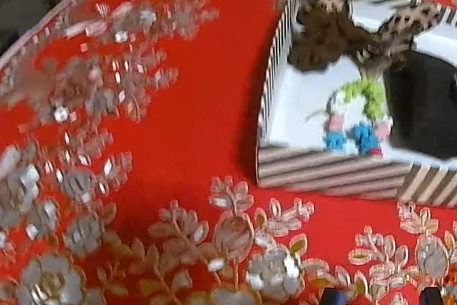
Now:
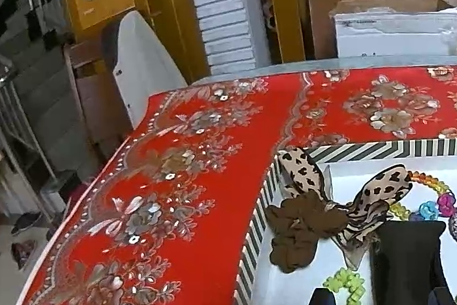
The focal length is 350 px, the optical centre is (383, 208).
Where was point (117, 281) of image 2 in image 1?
[96, 73]
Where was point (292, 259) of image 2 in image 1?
[319, 56]
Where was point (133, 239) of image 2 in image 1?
[121, 36]
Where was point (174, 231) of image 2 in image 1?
[172, 31]
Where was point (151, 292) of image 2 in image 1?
[140, 79]
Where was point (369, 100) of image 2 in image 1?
out of view
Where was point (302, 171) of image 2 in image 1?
out of view
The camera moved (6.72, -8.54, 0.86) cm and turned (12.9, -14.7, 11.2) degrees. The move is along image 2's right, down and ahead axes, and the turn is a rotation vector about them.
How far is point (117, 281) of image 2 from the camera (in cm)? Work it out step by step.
Match in image 1: (96, 73)
Lens distortion: too large to triangulate
Estimated depth ≈ 25.4 cm
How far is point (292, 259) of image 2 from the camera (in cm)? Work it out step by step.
Match in image 1: (319, 56)
Lens distortion: too large to triangulate
Estimated depth ≈ 25.5 cm
